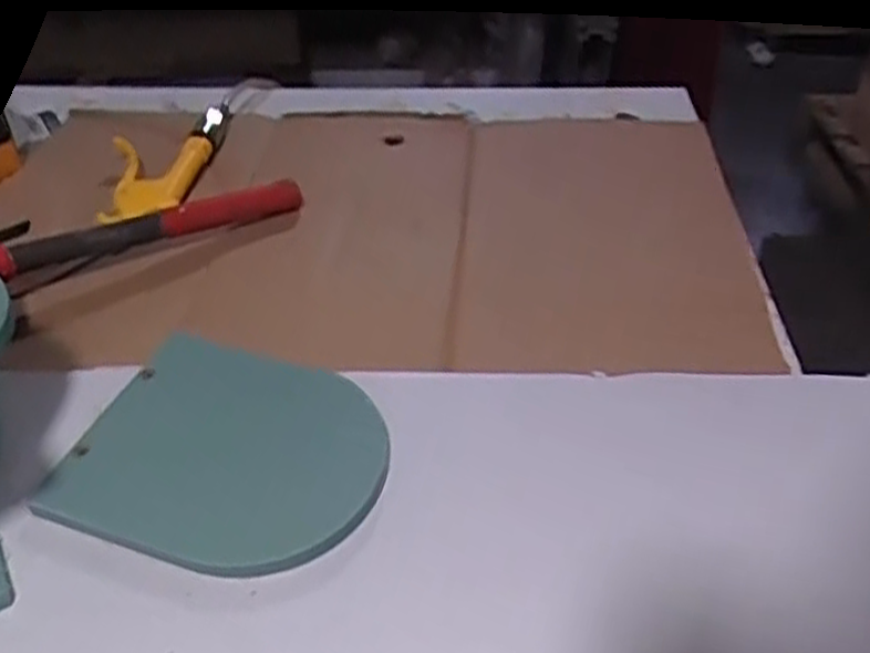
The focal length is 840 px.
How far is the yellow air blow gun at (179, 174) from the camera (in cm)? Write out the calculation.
Edge pixels: (96, 220), (227, 105)
Physical size ≈ 15.6 cm
Apparent size = √((227 - 96)² + (220 - 105)²) = 174 px
Depth = focal length · physical size / apparent size = 840 · 15.6 / 174 = 75.3 cm
